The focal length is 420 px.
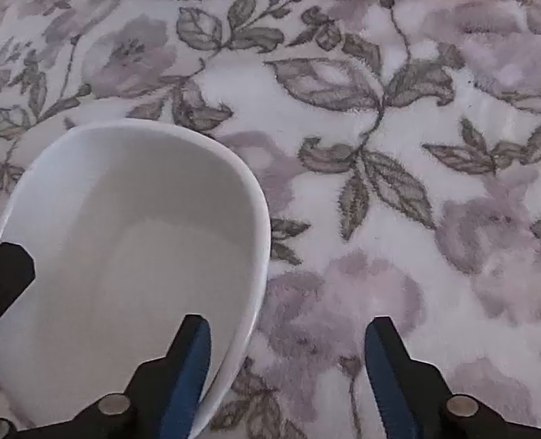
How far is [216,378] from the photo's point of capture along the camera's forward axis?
108 mm

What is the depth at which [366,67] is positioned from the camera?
197 mm

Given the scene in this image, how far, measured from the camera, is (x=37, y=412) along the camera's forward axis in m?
0.18

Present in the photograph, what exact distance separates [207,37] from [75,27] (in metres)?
0.12

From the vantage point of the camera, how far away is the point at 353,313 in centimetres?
16.4

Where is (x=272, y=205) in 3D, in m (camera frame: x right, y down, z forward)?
(0.001, -0.006, 0.186)

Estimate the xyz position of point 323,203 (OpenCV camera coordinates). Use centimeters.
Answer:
(2.3, -0.7, 18.1)

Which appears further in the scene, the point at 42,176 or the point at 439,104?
the point at 439,104

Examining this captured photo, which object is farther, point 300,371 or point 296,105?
point 296,105

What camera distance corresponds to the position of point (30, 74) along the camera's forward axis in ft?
0.85

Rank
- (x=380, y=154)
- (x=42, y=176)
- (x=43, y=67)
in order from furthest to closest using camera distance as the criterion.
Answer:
(x=43, y=67)
(x=380, y=154)
(x=42, y=176)

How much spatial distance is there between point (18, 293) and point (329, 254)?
0.409ft

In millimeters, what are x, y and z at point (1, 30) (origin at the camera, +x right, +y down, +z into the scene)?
(-247, -171, 297)

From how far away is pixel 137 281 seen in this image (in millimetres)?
188

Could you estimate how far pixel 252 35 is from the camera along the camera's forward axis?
8.67 inches

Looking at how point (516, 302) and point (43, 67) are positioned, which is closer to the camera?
point (516, 302)

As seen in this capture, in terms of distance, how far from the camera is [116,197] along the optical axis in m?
0.18

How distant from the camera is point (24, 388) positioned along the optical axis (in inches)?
7.18

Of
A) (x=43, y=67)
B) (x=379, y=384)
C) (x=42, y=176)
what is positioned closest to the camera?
(x=379, y=384)

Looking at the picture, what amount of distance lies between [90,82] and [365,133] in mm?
173

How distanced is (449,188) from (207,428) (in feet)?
0.48

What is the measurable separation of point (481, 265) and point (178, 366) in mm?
128

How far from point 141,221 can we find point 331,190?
91 millimetres
